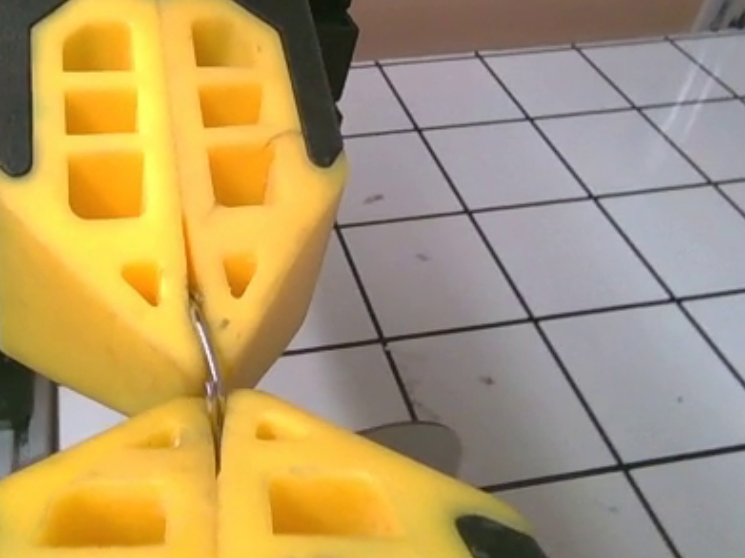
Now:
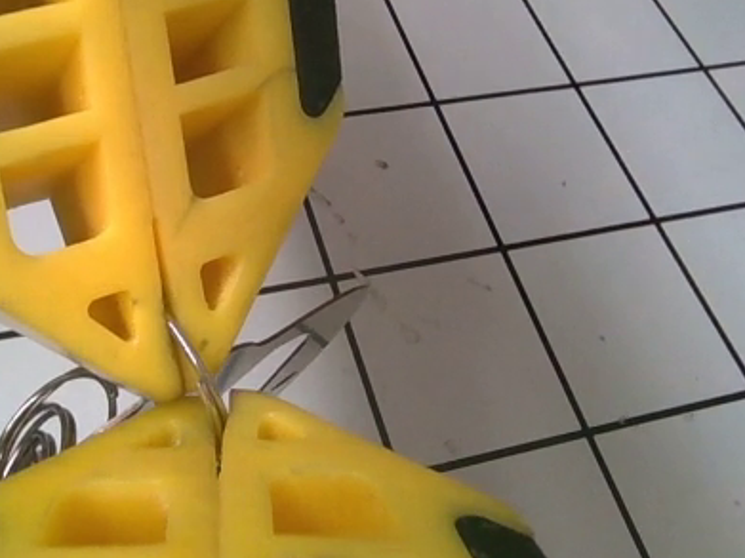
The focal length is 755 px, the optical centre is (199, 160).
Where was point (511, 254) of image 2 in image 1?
[634, 472]
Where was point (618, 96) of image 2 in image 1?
[724, 309]
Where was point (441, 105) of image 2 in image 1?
[540, 321]
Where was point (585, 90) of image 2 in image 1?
[688, 304]
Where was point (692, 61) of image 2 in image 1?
out of view
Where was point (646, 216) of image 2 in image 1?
out of view
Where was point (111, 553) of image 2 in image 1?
on the gripper
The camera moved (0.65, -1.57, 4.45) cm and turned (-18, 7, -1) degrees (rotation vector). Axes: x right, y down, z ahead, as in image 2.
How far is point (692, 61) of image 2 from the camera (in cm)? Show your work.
Match in image 1: out of view, so can't triangulate
Estimated depth ≈ 50.5 cm
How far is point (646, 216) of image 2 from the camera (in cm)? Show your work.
Match in image 1: out of view, so can't triangulate
Estimated depth ≈ 43.2 cm
